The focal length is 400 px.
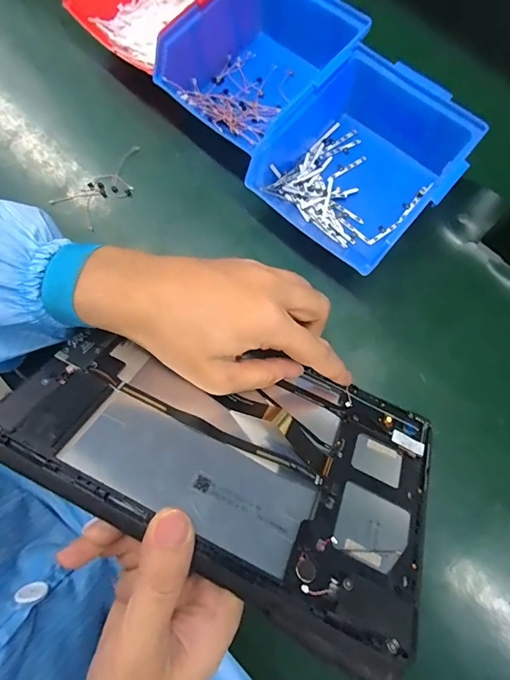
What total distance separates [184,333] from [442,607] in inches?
10.00

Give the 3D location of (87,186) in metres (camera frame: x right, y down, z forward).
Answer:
(-0.150, -0.137, 0.361)

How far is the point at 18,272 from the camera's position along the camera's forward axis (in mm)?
230

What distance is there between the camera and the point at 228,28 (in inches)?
13.73

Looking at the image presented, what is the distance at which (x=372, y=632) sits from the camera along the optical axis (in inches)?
7.41

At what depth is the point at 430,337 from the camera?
1.062 feet

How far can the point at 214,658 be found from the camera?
19.6cm

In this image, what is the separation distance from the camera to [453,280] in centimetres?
33.1

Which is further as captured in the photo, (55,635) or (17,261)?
(55,635)

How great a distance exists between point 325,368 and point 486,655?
0.713 feet

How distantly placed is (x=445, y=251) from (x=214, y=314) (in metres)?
0.216

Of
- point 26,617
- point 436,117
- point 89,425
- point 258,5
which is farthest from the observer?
point 258,5

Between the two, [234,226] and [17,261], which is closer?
[17,261]

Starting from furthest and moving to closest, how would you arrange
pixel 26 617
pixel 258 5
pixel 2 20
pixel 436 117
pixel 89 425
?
pixel 2 20 > pixel 258 5 > pixel 436 117 > pixel 26 617 > pixel 89 425

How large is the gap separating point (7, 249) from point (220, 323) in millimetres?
128

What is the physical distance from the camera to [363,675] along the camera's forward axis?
0.634 ft

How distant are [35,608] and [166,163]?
354 mm

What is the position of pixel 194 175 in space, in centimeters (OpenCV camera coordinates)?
(-5.4, -14.7, 36.1)

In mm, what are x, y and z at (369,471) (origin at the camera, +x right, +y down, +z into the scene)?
(71, 82, 251)

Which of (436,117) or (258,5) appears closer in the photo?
(436,117)

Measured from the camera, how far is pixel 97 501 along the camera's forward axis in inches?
8.15

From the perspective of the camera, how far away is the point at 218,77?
0.373m

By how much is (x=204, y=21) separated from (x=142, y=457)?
346mm
